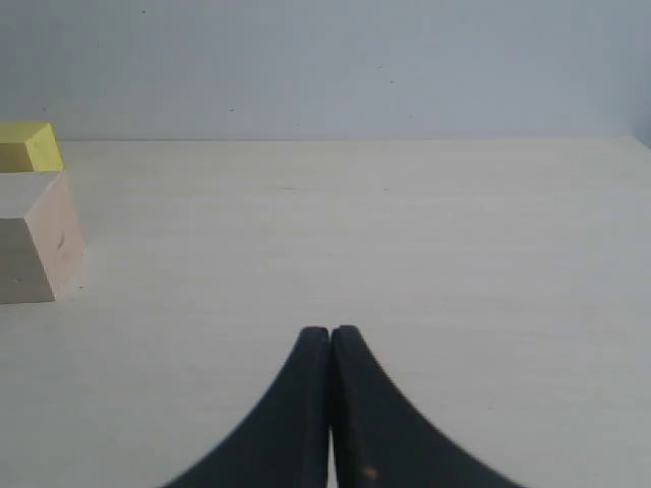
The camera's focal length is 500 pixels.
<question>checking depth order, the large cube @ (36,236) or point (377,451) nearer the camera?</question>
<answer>Point (377,451).</answer>
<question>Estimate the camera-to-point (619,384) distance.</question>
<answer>About 336 mm.</answer>
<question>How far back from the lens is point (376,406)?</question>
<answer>About 82 mm.</answer>
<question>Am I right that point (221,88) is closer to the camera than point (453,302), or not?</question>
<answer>No.</answer>
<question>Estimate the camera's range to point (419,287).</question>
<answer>About 423 mm.</answer>
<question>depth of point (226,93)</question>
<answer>About 658 mm.</answer>
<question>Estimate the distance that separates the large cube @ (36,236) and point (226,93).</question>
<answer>About 343 mm.</answer>
